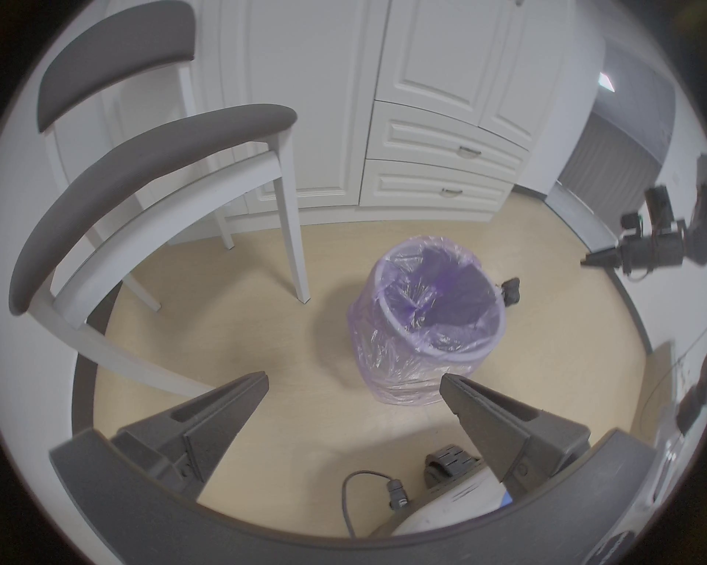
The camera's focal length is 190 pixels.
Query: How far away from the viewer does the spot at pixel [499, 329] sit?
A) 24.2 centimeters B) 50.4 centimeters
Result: A) 24.2 centimeters
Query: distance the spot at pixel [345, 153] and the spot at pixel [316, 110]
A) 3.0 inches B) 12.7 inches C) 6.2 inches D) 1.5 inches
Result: C) 6.2 inches
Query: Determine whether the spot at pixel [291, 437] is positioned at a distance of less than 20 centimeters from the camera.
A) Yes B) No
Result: B) No
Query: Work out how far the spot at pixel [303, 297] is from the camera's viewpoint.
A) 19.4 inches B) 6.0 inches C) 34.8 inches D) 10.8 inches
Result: A) 19.4 inches
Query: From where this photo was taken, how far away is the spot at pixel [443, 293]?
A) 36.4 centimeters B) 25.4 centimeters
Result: A) 36.4 centimeters
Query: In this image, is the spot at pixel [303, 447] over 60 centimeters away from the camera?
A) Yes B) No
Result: B) No
